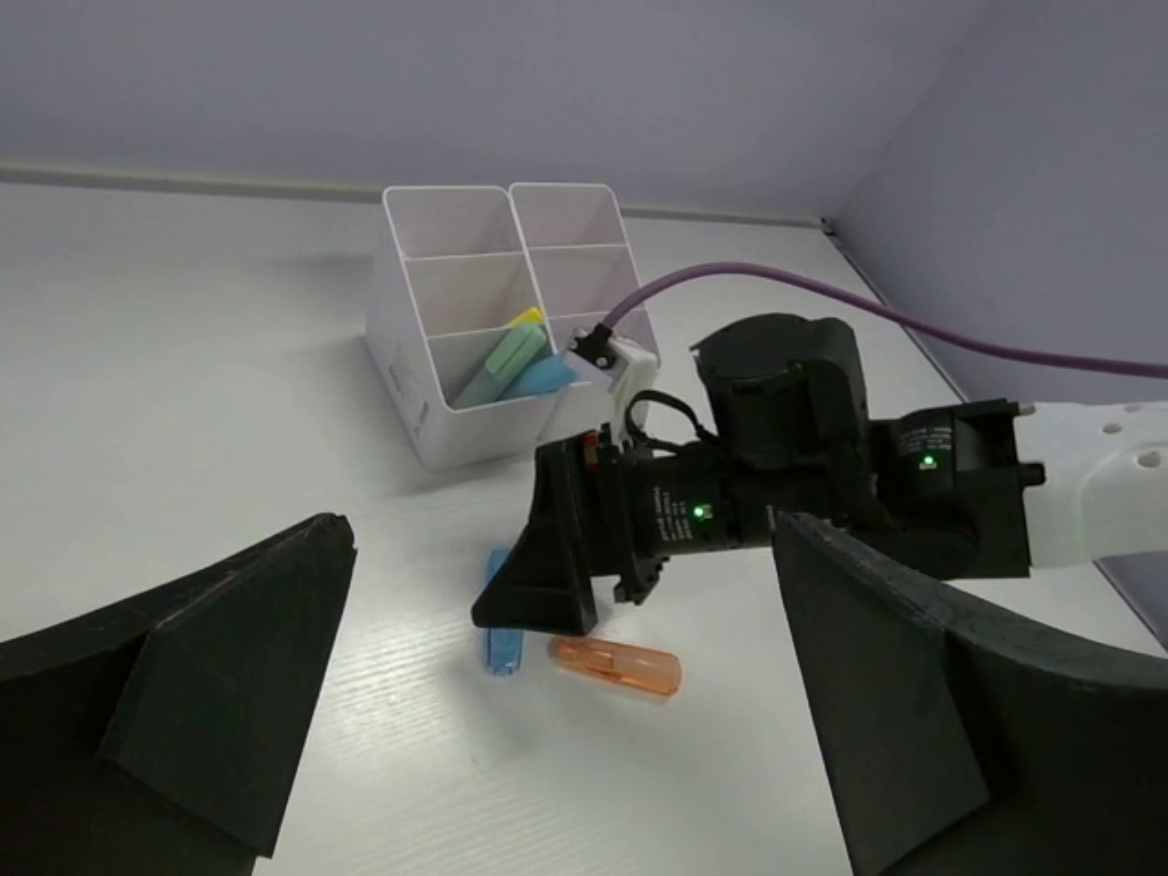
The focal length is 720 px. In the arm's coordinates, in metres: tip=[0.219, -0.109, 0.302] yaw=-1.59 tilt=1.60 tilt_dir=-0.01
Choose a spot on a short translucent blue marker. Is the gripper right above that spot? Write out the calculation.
Short translucent blue marker: at (500, 646)
Going straight down, the gripper lands at: (384, 840)
Error right in the picture ≈ 0.050 m
Error up in the picture ≈ 0.108 m
Picture right, in the arm's axes = (cos(yaw), sin(yaw)) = (cos(-1.59), sin(-1.59)) = (-0.019, -1.000)
Picture up, in the arm's axes = (-sin(yaw), cos(yaw)) = (1.000, -0.019)
Move = error right × picture right + error up × picture up = 0.050 × (-0.019, -1.000) + 0.108 × (1.000, -0.019) = (0.107, -0.052) m
Goal = tip + move = (0.219, -0.109) + (0.107, -0.052) = (0.326, -0.161) m
Length of the move = √(0.107² + (-0.052)²) = 0.119 m
Lined up (within 0.02 m)? 0.119 ≥ 0.02, so no
